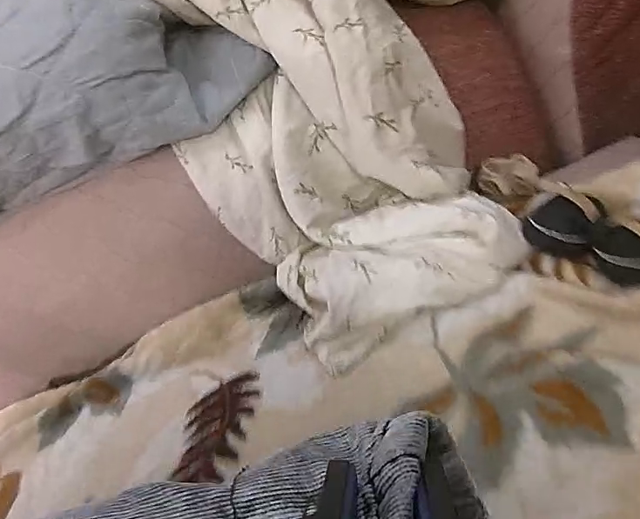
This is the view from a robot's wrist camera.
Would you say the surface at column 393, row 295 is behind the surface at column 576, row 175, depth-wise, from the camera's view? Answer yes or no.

no

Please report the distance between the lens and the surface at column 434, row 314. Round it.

Around 37 cm.

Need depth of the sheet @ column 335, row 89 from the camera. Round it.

Estimated at 38 cm.

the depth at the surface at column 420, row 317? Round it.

I'd say 37 cm.

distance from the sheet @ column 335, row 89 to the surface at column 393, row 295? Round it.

Just about 16 cm.

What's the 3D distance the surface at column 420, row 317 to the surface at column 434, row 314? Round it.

The distance is about 1 cm.

